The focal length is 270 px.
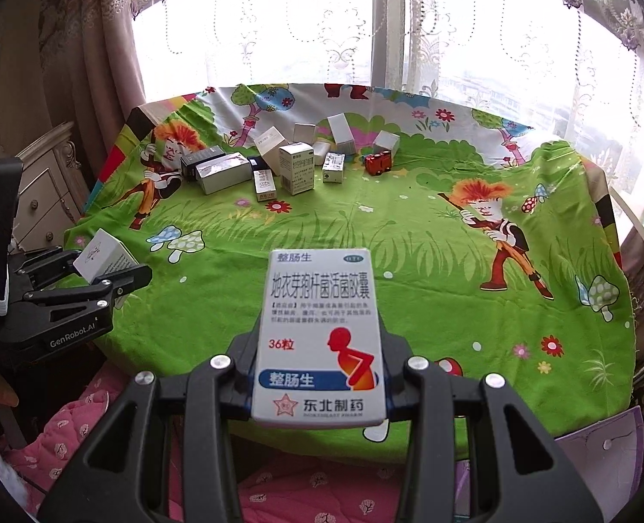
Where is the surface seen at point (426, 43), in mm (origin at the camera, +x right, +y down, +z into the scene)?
(243, -493, 417)

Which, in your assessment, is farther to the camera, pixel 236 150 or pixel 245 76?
pixel 245 76

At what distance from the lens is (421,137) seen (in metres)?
0.484

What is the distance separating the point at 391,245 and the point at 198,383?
0.283 m

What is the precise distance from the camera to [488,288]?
264 millimetres

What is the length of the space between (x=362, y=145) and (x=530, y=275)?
15.74 inches

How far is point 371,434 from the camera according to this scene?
6.71 inches

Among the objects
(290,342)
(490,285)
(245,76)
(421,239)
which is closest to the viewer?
(290,342)

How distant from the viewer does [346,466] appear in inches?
7.52

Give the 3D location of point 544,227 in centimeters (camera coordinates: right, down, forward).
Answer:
(33.0, -4.3, 28.9)

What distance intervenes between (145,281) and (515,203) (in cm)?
51.2

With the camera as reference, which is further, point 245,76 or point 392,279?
point 245,76

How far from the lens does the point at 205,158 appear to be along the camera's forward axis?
0.431m

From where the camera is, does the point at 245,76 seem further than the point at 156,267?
Yes

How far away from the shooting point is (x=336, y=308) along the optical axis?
86mm

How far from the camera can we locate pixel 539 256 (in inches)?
11.49

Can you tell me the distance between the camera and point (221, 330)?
23.5 cm

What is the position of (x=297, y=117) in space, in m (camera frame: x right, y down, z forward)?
(-0.055, -0.324, 0.537)

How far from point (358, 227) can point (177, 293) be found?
0.237 meters

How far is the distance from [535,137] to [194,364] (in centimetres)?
68.8

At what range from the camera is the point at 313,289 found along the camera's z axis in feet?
0.297

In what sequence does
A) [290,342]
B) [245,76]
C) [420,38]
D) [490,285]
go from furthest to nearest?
1. [245,76]
2. [420,38]
3. [490,285]
4. [290,342]

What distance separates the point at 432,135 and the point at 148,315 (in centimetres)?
58.4
